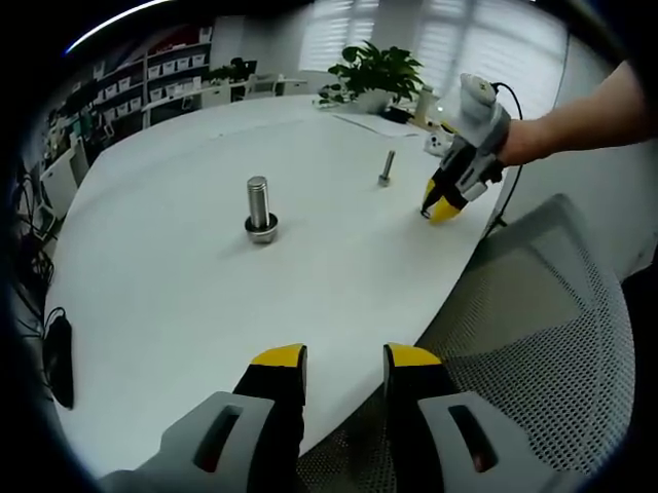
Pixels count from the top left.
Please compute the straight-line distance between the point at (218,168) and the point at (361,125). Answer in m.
0.486

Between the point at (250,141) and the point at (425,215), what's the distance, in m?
0.402

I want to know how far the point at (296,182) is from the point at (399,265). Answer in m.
0.196

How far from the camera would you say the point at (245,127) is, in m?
0.495

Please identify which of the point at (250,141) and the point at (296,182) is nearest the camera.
point at (296,182)

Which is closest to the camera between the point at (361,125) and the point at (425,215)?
point at (425,215)

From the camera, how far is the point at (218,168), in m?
0.322

